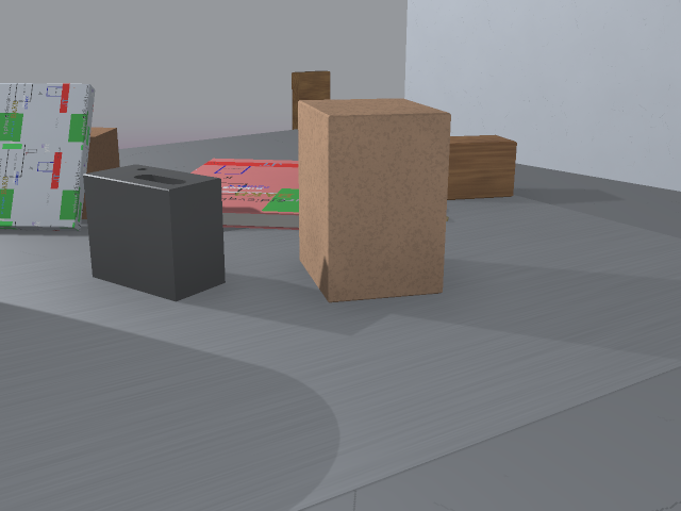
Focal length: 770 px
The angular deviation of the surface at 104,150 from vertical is 0°.
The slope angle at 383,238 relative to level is 90°.
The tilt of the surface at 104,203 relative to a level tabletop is 90°.
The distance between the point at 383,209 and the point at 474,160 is 228 millimeters.
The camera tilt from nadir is 73°.
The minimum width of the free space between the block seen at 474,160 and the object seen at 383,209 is 142 millimeters.
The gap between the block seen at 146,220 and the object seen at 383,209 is 44 millimeters.
